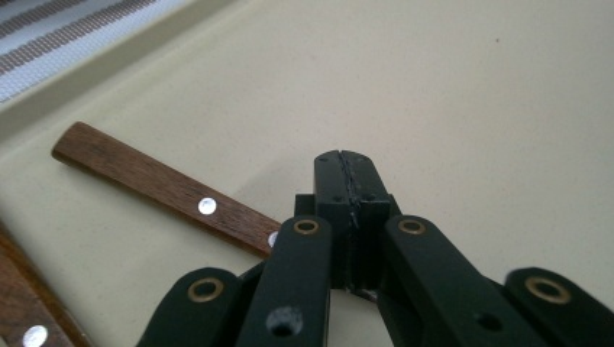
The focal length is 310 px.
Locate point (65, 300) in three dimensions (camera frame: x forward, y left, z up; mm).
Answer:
(99, 76, -41)

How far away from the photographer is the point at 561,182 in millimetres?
143

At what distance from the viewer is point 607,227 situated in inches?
5.37

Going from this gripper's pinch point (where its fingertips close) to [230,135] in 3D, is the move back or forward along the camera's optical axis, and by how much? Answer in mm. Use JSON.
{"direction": "forward", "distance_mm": 20}

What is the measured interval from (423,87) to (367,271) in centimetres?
11.1

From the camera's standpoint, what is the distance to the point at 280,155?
0.431ft

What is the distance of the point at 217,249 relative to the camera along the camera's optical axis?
113 millimetres

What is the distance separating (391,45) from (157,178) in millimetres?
134

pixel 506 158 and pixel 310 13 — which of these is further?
pixel 310 13

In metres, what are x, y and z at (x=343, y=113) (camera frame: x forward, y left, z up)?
(0.144, -0.018, 0.027)

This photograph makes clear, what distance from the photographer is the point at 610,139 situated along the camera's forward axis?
0.158 meters

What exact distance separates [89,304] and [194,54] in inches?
4.34

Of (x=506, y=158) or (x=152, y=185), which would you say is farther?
(x=506, y=158)

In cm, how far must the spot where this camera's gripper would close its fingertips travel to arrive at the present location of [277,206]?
2.5

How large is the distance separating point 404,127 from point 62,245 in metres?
0.142

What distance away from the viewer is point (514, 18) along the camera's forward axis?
7.51 inches

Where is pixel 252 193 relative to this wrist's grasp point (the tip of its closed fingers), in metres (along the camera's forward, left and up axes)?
(0.011, 0.031, -0.001)

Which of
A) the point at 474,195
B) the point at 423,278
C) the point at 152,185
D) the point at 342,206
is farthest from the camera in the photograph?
the point at 474,195

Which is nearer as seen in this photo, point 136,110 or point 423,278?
point 423,278

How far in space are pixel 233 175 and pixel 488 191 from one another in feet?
0.361

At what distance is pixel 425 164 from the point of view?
13.9 centimetres

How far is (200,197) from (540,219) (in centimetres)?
14.2

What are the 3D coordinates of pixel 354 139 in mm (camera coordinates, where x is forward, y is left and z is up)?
(139, -22, 15)

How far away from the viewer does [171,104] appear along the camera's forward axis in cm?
13.4

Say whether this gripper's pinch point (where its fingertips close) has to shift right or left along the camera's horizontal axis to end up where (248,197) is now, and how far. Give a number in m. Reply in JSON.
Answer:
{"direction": "left", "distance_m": 0.033}

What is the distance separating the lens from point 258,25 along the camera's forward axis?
0.525 ft

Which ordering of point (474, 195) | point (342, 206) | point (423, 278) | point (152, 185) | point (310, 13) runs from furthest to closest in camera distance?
point (310, 13)
point (474, 195)
point (152, 185)
point (342, 206)
point (423, 278)
